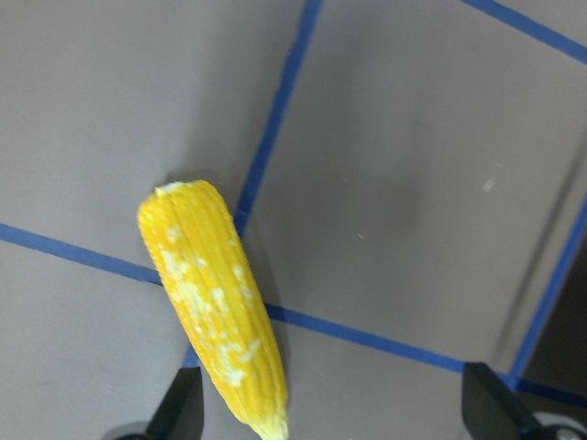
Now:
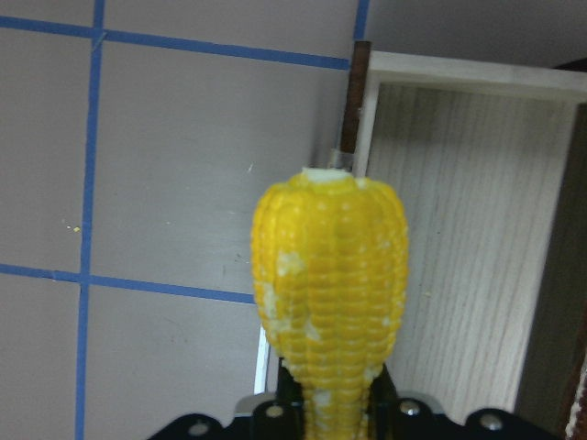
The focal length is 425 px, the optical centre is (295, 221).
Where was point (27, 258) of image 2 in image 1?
[132, 248]
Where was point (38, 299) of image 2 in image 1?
[132, 312]
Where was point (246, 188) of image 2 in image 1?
[477, 212]
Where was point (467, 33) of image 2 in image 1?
out of view
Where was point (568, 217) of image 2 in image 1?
out of view
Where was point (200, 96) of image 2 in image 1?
[462, 73]
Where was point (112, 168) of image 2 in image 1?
[309, 141]
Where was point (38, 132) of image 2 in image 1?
[212, 57]
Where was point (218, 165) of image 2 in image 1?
[454, 173]
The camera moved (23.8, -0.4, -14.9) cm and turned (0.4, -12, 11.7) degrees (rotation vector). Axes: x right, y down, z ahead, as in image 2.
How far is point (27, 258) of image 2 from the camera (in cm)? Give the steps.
Same point in image 1: (132, 248)
Lens distortion: small
With the camera's turn undone = (132, 248) rotated by (-0.4, 12, -11.7) degrees = (236, 271)
Shift in x = 236 - 27 = 209 px
Pixels from centre = 236 - 295 = -59 px
Depth = (focal length * move right - pixels from centre * move ahead) / shift = (425 * 23.8 - (-59) * (-14.9)) / 209 = (10115 - 879.1) / 209 = 9235.9 / 209 = 44.2 cm
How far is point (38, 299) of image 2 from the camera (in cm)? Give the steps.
Same point in image 1: (132, 312)
Lens distortion: small
With the camera's turn undone = (132, 312) rotated by (-0.4, 12, -11.7) degrees = (248, 331)
Shift in x = 248 - 38 = 210 px
Pixels from centre = 248 - 295 = -47 px
Depth = (focal length * move right - pixels from centre * move ahead) / shift = (425 * 23.8 - (-47) * (-14.9)) / 210 = (10115 - 700.3) / 210 = 9414.7 / 210 = 44.8 cm
